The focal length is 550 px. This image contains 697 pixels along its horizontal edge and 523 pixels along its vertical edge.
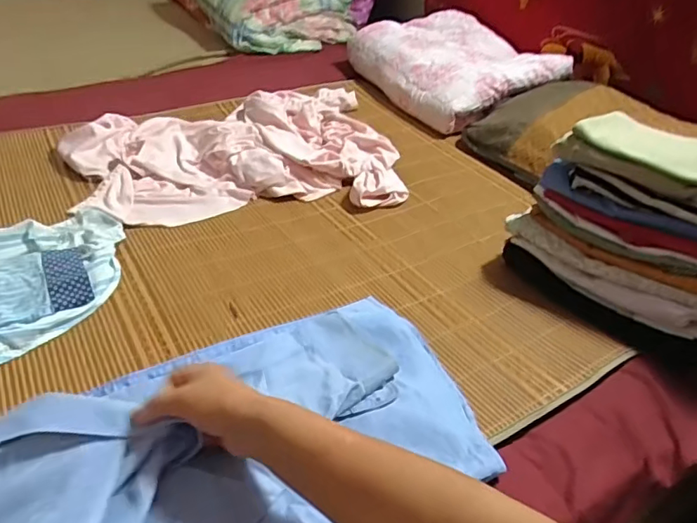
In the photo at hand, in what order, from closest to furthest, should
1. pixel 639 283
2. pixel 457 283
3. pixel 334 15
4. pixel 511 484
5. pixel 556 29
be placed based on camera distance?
pixel 511 484, pixel 639 283, pixel 457 283, pixel 556 29, pixel 334 15

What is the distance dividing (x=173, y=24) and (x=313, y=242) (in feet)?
3.581

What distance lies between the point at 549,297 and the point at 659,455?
241mm

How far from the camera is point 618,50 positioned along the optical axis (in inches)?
48.19

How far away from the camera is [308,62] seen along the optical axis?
4.925 ft

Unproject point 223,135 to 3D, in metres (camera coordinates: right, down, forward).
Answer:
(-0.228, -0.230, 1.003)

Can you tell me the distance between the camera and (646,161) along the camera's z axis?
67.1 cm

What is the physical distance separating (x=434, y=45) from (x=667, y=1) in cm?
49.8

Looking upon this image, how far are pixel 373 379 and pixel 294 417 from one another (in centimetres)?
16.6

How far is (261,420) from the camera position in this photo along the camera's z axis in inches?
17.56

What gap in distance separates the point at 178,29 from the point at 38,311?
1.206 meters

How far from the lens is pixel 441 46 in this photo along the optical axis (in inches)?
53.02

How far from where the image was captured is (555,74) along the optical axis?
1.266 meters

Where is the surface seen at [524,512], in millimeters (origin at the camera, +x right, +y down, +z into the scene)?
(109, 156, 340)

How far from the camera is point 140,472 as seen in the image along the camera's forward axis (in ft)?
1.528

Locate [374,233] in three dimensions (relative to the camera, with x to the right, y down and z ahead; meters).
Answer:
(0.042, -0.045, 0.890)

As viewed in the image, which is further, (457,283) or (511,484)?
(457,283)

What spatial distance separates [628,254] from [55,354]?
70.2 centimetres

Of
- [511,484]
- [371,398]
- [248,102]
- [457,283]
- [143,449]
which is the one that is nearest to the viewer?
[143,449]

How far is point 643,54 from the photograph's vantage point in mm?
1171

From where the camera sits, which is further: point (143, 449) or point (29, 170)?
point (29, 170)

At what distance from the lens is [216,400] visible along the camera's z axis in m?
0.458

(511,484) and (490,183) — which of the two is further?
(490,183)
